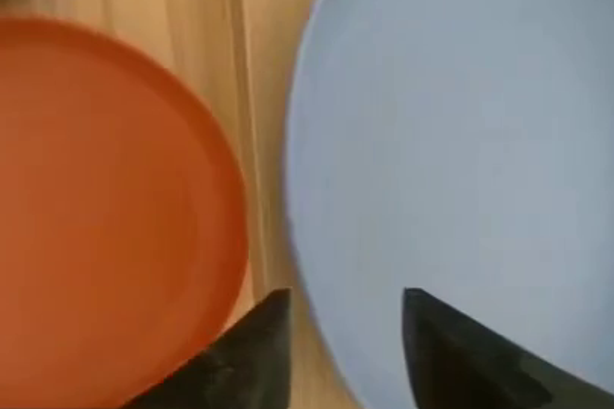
> Can you see if the orange near (23, 212) is left of the fingertips? Return JSON.
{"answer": true}
> Is the orange near (23, 212) still farther away than 7 centimetres along the line the tool tip is pointing? Return JSON.
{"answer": true}
